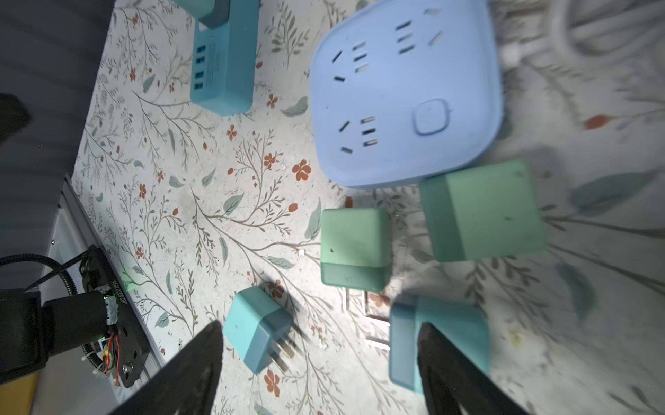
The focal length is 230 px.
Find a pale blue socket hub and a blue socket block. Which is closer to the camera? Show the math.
Pale blue socket hub: at (225, 46), depth ≈ 19.5 cm
Blue socket block: at (257, 323), depth ≈ 17.2 cm
Compare the depths: 17.2 < 19.5
Answer: blue socket block
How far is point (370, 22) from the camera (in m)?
0.135
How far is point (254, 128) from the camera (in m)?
0.217
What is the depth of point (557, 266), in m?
0.115
